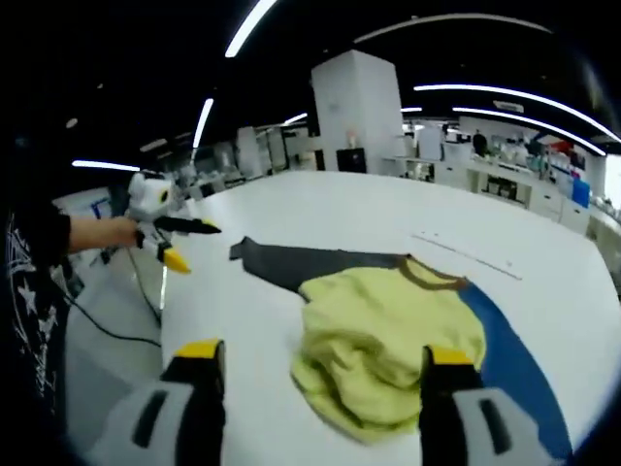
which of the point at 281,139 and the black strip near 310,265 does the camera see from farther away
point at 281,139

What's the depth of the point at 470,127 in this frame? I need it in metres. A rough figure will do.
4.17

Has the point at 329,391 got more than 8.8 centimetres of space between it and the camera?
yes

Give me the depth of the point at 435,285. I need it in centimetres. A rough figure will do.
29

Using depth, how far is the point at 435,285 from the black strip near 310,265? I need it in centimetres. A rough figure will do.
24

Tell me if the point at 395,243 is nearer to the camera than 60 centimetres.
yes

